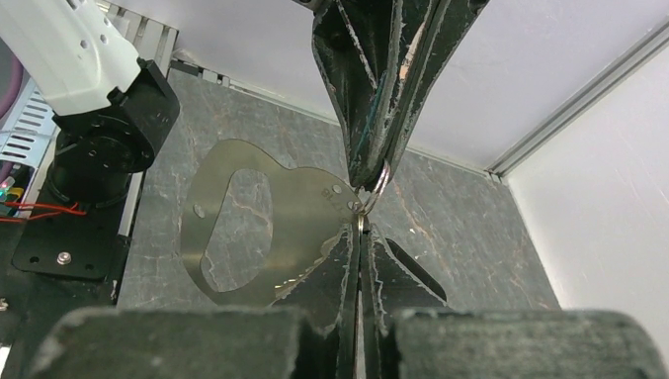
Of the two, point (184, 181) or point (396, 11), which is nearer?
point (396, 11)

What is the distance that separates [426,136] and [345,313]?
0.830 metres

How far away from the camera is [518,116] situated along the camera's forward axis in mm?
848

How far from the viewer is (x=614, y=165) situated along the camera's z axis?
0.741 meters

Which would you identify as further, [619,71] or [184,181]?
[619,71]

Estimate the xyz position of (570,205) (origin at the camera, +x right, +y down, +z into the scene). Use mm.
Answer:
(462, 31, 801)

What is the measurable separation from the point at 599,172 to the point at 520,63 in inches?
10.01

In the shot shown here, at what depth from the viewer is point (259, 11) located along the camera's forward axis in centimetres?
63.5

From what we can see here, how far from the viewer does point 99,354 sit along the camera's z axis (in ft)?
0.107

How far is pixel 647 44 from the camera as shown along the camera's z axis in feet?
2.330

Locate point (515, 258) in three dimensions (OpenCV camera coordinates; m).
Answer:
(0.331, 0.126, 0.759)

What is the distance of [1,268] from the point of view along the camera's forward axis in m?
0.363

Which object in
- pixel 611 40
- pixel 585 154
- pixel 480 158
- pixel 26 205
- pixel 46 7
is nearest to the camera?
pixel 46 7

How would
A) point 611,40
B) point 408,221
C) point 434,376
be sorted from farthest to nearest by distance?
point 611,40 → point 408,221 → point 434,376

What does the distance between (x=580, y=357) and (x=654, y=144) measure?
0.849 metres

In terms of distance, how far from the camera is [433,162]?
31.52 inches

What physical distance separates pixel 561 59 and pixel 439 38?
0.725m

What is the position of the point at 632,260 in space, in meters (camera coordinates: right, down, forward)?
(0.502, 0.120, 0.680)

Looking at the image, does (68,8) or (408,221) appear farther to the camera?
(408,221)

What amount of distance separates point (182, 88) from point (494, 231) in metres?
0.577

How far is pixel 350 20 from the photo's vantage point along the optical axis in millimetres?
172

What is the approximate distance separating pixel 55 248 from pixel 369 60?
1.147 feet

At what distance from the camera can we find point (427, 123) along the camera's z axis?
84.7 centimetres
